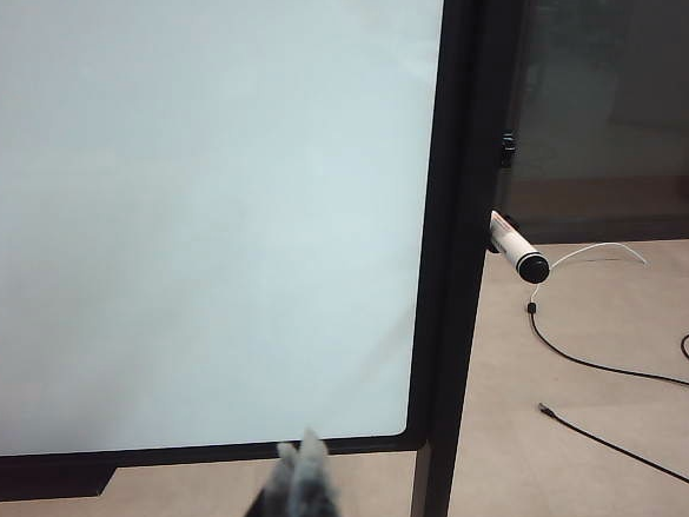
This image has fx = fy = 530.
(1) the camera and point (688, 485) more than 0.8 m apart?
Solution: yes
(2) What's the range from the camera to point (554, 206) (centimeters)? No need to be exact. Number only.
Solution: 211
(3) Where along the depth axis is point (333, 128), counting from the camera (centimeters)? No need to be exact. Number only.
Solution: 29
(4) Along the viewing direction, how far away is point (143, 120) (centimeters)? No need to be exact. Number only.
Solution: 28
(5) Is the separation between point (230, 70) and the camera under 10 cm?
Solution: no
